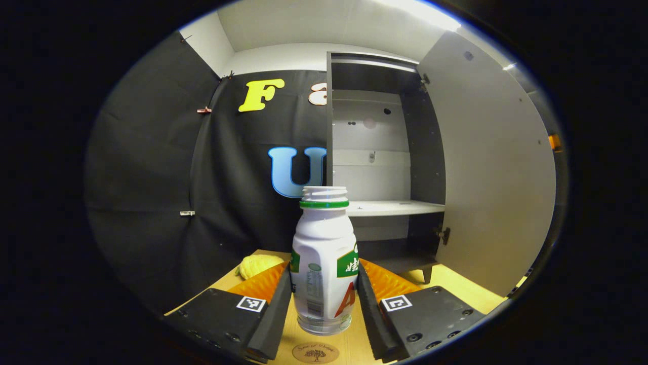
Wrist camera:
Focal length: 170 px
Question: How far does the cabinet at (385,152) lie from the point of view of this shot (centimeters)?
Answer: 62.0 centimeters

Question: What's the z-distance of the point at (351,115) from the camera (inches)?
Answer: 24.8 inches

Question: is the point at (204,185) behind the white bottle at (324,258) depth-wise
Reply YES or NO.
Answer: YES

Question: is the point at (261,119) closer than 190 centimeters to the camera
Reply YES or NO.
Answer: YES

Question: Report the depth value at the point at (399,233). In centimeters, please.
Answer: 60.0 centimeters

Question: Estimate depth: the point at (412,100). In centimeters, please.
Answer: 51.1 centimeters

